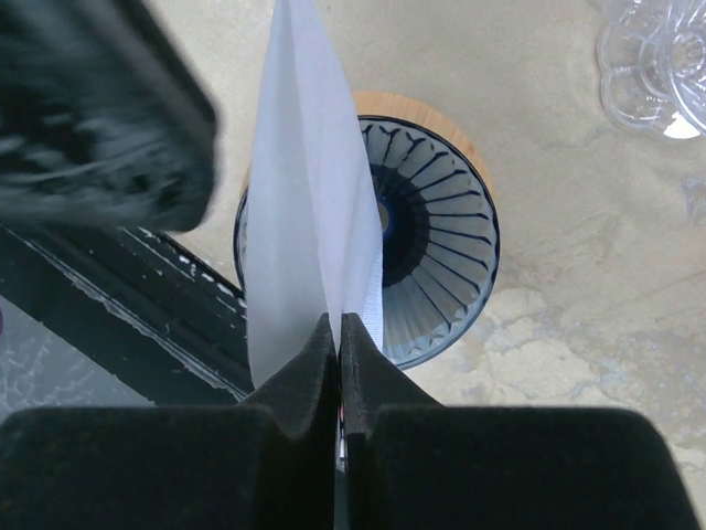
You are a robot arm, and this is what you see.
- depth reading for the surface at (228,346): 35.1 cm
- far object the surface at (295,310) vs the surface at (646,180): the surface at (646,180)
- the surface at (295,310) → the surface at (185,396) length: 27.5 cm
- Distance (the surface at (646,180), the surface at (344,349)): 29.3 cm
- measured distance the surface at (586,173) to the surface at (228,346): 27.4 cm
- the surface at (344,349) depth estimate: 11.0 cm
- far object the surface at (185,396) vs the surface at (394,28): the surface at (185,396)
